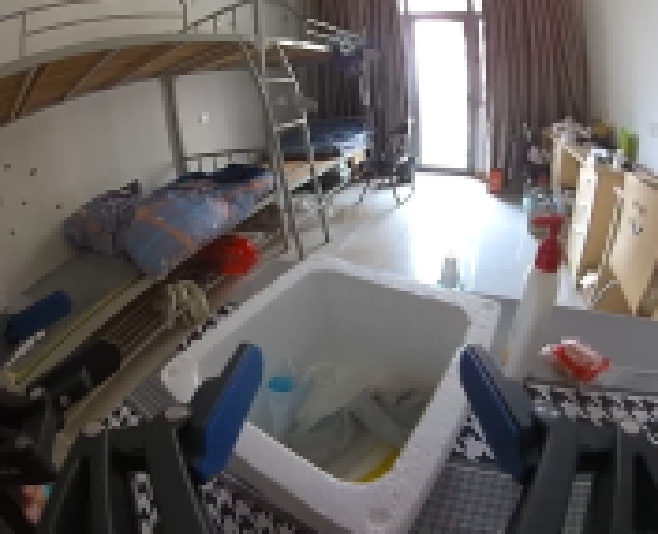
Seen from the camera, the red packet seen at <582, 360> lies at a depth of 28.4 cm.
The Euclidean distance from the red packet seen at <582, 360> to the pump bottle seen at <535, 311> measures 12.8 cm.
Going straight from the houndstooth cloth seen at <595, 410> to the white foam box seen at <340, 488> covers 33.1 cm.
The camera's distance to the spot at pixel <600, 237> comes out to 126.9 cm.
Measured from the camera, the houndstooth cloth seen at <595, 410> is 24.2 cm away.
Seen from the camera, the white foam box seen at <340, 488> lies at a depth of 11.6 cm.
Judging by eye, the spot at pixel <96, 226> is 152.1 cm from the camera.
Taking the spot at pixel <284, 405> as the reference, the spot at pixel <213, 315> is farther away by 27.3 cm.
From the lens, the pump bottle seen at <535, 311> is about 26.1 cm away.
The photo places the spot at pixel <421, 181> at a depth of 342.7 cm.
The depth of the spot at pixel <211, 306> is 179.2 cm.
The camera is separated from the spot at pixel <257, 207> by 189.3 cm.
